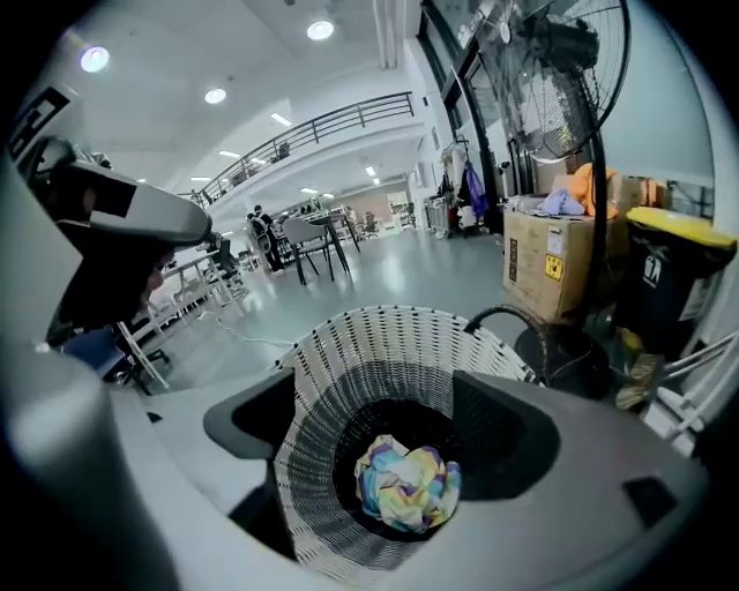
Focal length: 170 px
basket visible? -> yes
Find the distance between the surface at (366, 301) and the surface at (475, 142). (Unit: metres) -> 2.90 meters
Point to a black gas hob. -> I don't see the black gas hob anywhere in the frame.
